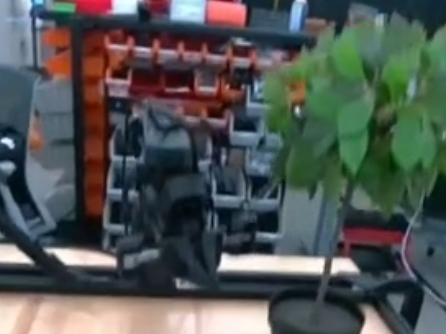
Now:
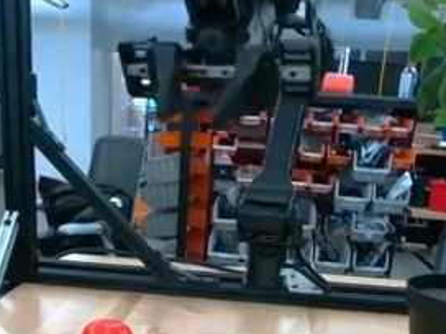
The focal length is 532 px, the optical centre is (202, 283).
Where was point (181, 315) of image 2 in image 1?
[80, 321]
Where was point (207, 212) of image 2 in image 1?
[104, 143]
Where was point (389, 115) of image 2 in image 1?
[280, 49]
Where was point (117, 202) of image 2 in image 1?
[8, 142]
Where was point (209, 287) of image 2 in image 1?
[104, 288]
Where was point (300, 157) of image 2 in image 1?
[196, 92]
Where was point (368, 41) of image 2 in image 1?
out of view
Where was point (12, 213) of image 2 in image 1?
out of view
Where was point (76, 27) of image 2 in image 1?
out of view
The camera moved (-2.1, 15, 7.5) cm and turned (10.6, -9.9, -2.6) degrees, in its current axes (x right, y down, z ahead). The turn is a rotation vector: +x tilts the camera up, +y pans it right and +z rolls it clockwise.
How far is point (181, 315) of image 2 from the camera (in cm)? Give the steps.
Match in image 1: (80, 321)
Lens distortion: small
With the camera's turn undone = (80, 321) rotated by (-10.6, 9.9, 2.6) degrees = (168, 417)
Disparity in y = 417 - 315 = 102 px
Pixels from centre = 417 - 283 = 134 px
Depth = (focal length * move down - pixels from centre * move ahead) / disparity = (532 * 15 - 134 * 7.5) / 102 = (7980 - 1005) / 102 = 6975 / 102 = 68.4 cm
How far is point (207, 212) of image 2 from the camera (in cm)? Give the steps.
Match in image 1: (104, 143)
Lens distortion: small
With the camera's turn undone = (104, 143) rotated by (-10.6, 9.9, 2.6) degrees = (203, 244)
Disparity in y = 244 - 212 = 32 px
Pixels from centre = 244 - 283 = -39 px
Depth = (focal length * move down - pixels from centre * move ahead) / disparity = (532 * 15 - (-39) * 7.5) / 32 = (7980 - (-292.5)) / 32 = 8272.5 / 32 = 258.5 cm
